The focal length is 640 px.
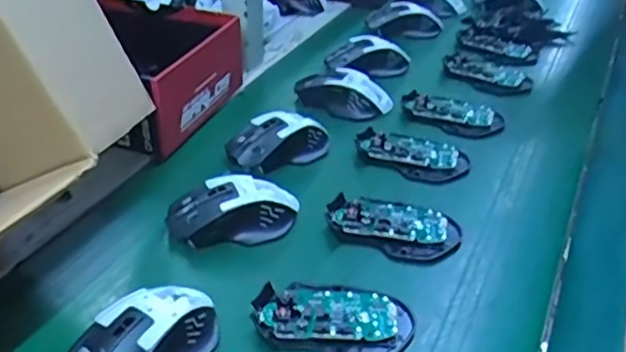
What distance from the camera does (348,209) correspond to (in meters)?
0.557

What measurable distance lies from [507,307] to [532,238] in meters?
0.091

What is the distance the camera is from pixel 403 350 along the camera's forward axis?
455mm

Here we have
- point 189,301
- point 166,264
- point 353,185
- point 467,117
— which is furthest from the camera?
point 467,117

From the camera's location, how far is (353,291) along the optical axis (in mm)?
490

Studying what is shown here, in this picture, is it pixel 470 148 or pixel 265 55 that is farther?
pixel 265 55

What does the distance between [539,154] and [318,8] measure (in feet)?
1.448

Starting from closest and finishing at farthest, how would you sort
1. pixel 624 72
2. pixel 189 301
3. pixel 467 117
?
pixel 189 301 → pixel 467 117 → pixel 624 72

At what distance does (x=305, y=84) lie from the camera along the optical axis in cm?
75.3

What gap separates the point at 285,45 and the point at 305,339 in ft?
1.692

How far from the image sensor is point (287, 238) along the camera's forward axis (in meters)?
0.556

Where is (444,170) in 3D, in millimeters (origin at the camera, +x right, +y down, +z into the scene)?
(131, -5, 635)

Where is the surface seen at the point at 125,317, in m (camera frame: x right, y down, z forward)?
(-0.125, 0.095, 0.425)

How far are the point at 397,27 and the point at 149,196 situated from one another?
46.8cm

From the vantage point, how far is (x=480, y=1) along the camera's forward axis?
1002mm

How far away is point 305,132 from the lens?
64.7cm

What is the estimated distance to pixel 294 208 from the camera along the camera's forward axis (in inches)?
22.34

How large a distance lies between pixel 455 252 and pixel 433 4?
0.526 metres

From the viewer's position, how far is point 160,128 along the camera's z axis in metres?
0.625

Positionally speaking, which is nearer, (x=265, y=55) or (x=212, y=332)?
(x=212, y=332)

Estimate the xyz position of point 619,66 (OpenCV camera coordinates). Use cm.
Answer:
(38.8, -13.9, 80.5)

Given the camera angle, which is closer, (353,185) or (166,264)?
(166,264)
